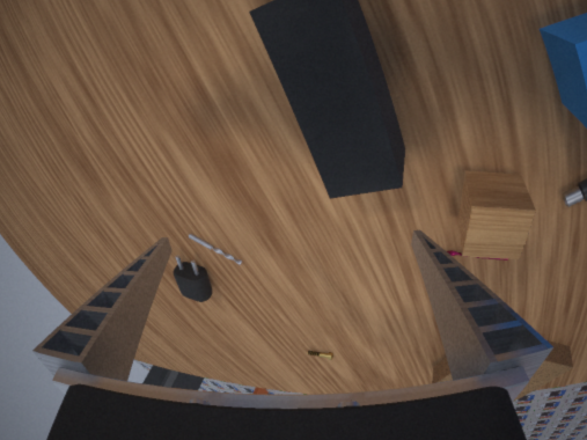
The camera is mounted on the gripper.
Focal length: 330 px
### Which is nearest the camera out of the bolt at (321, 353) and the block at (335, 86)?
The block.

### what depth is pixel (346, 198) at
About 22.0 cm.

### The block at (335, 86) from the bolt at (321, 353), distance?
About 32.1 cm.

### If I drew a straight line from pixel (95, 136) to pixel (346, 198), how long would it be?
About 23.2 cm.

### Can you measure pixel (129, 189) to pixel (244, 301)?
About 17.0 cm.

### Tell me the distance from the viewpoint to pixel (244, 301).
About 35.1 cm.

